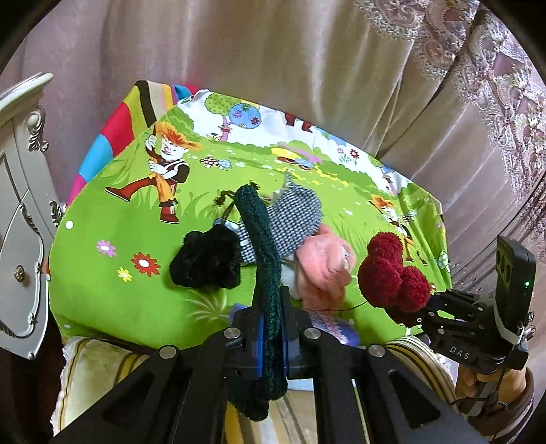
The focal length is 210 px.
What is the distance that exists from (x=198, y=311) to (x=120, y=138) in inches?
10.61

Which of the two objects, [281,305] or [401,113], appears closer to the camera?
[281,305]

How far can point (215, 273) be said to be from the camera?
215 mm

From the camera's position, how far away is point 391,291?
0.140 metres

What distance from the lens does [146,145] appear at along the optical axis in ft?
0.969

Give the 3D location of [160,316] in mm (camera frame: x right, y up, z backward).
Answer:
(-112, -83, -186)

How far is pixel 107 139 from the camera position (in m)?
0.204

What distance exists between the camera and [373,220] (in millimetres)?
477

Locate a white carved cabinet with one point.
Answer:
(20,212)

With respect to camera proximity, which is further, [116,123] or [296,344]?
[116,123]

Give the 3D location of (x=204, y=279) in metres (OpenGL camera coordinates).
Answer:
(-0.067, -0.045, -0.210)

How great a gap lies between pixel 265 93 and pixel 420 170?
0.652m

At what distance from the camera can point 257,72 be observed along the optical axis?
0.447 metres

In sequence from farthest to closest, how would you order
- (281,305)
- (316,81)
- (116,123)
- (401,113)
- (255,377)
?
(401,113) → (316,81) → (116,123) → (281,305) → (255,377)

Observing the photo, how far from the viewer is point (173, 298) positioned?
20.4 centimetres

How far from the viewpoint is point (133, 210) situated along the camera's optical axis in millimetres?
239

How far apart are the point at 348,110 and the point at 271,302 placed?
663 mm

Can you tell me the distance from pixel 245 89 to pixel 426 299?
63.1 cm
